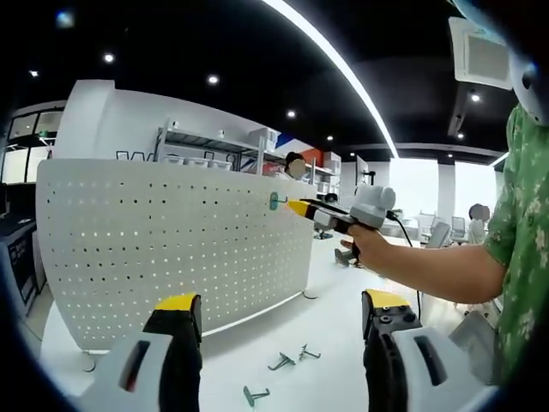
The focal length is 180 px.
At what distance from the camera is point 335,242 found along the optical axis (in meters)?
1.391

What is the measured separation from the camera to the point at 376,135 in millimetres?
3951

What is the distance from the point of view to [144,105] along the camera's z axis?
5.808ft

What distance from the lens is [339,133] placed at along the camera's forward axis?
13.946ft

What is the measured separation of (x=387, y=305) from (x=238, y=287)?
0.369 meters

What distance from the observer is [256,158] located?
332.2 centimetres

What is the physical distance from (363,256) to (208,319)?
0.350 m

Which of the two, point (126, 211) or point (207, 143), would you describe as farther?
point (207, 143)

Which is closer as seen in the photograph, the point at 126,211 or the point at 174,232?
the point at 126,211

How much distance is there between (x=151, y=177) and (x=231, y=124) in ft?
10.439

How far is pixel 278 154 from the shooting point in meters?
3.094

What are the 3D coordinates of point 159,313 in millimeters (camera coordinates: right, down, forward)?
(-64, 55, 70)

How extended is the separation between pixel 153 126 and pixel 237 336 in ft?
9.201

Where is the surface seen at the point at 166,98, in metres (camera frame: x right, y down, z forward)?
(-1.734, -1.734, 2.012)

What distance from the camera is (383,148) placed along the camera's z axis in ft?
14.989

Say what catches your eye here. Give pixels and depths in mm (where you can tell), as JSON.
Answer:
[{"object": "pegboard plate", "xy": [154, 249], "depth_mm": 251}, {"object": "green patterned sleeve", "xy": [519, 223]}, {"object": "white table", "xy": [334, 326], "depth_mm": 396}]

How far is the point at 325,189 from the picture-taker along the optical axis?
14.150 ft

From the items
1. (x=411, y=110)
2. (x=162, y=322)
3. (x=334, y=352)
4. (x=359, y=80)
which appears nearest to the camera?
(x=162, y=322)
